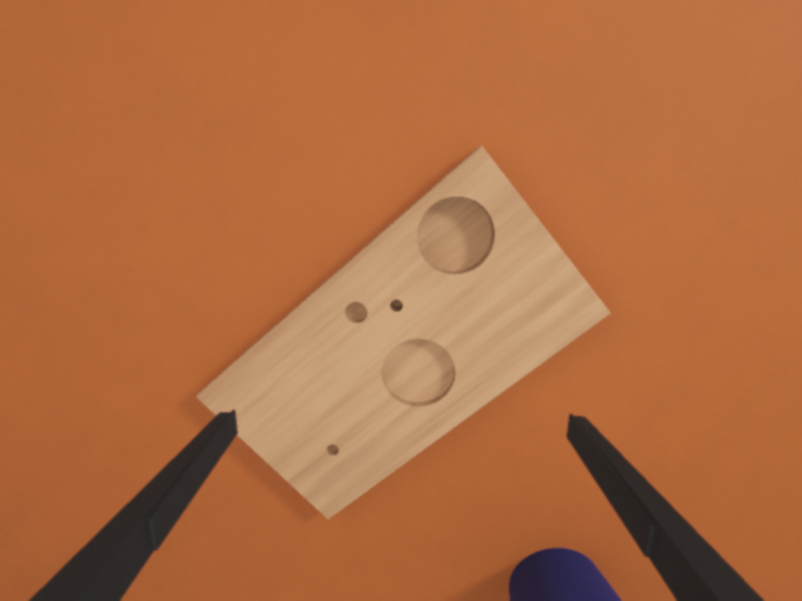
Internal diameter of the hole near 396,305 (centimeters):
0.6 cm
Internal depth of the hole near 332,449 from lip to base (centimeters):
0.4 cm
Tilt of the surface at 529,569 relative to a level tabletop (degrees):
79 degrees
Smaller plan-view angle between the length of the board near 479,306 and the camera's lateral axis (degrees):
41 degrees
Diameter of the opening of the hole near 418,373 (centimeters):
3.6 cm
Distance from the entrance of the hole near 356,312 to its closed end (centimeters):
0.5 cm
